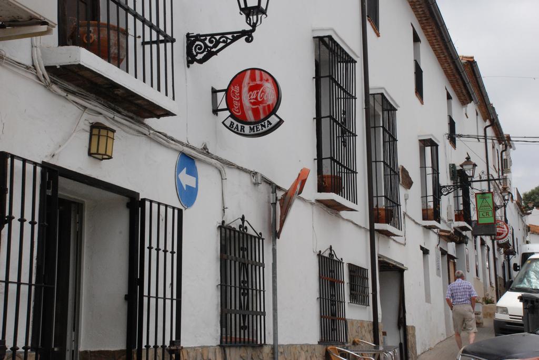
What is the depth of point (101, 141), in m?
5.543
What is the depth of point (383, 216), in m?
12.617
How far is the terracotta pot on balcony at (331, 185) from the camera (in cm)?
1016.4
